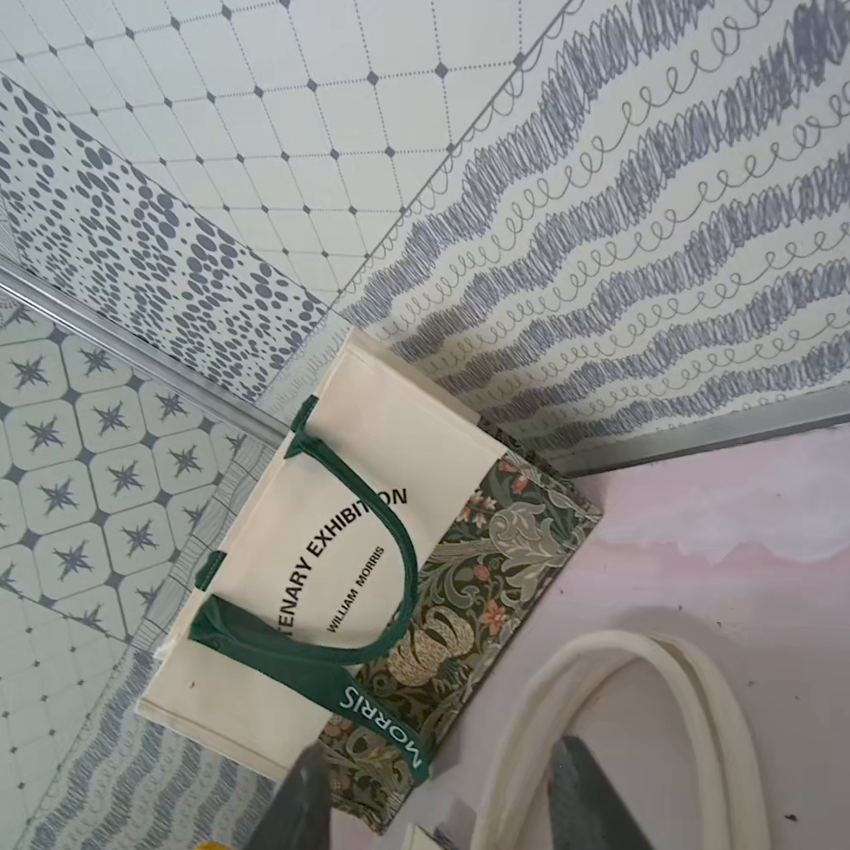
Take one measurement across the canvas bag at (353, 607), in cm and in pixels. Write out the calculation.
Physical size ~ 34.5 cm
Edges: (248, 766), (479, 418)
Apparent size = sqrt((479 - 248)**2 + (766 - 418)**2) = 418 px
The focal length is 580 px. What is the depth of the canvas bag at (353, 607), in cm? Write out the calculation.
Depth = focal length * physical size / apparent size = 580 * 34.5 / 418 = 47.9 cm
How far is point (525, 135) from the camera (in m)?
0.314
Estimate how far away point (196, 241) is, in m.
0.548
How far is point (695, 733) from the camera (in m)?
0.304
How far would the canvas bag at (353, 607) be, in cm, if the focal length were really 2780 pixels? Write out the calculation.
Depth = focal length * physical size / apparent size = 2780 * 34.5 / 418 = 229.4 cm
